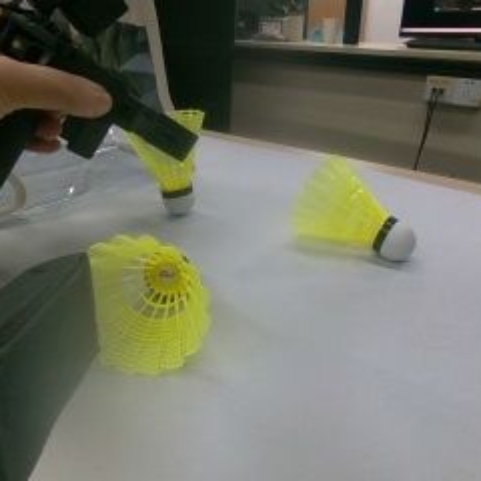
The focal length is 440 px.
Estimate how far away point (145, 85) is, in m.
0.402
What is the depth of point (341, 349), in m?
0.216
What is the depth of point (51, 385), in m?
0.070
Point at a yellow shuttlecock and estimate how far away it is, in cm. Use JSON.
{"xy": [151, 295], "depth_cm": 23.6}
